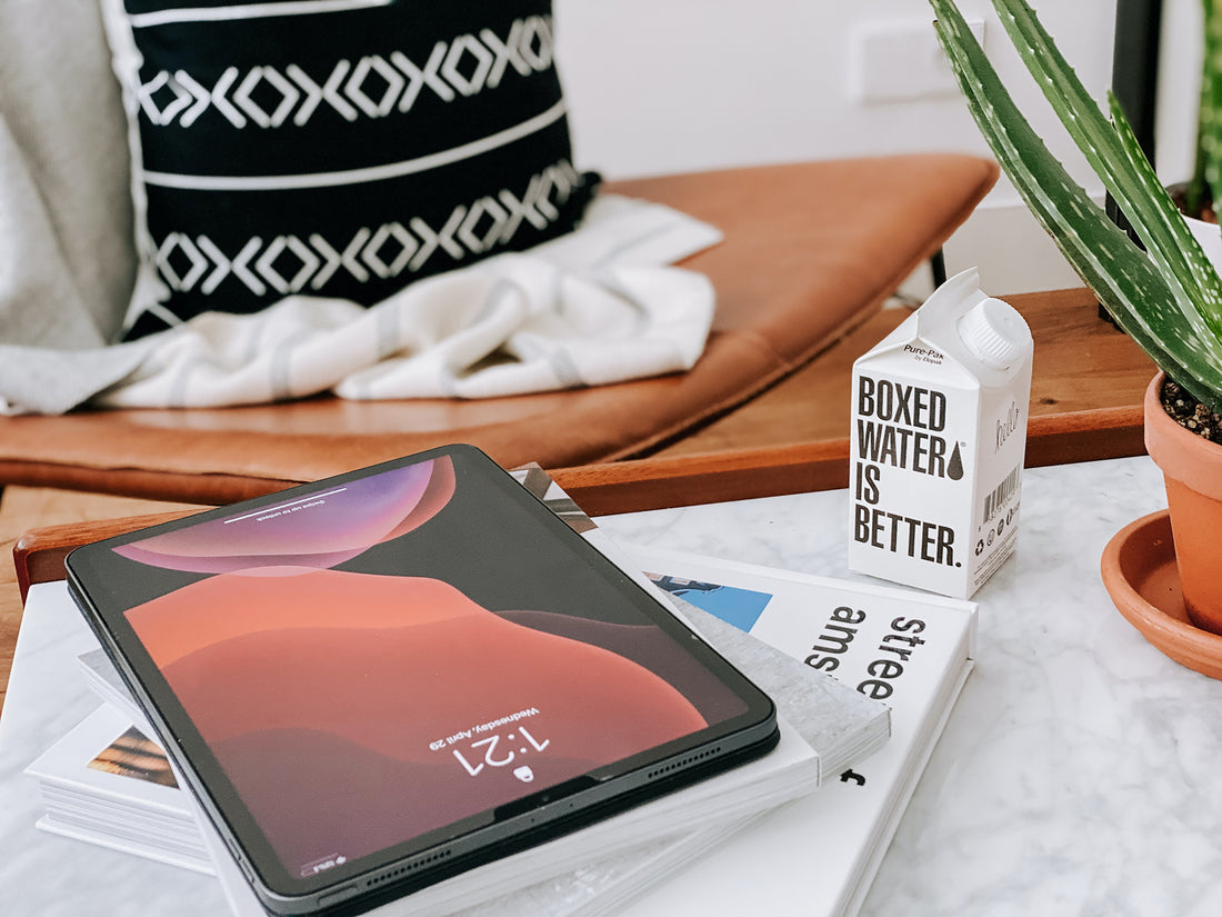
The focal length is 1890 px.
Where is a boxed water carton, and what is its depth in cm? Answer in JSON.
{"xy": [941, 442], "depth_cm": 87.9}
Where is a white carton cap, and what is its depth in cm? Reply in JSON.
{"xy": [993, 334], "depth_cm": 85.7}
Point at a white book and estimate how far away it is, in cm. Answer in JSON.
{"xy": [119, 793], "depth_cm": 77.8}
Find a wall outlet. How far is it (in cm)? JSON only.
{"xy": [902, 61], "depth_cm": 186.8}
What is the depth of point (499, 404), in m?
1.44
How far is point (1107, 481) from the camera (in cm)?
103.0
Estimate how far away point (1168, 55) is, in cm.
139.3
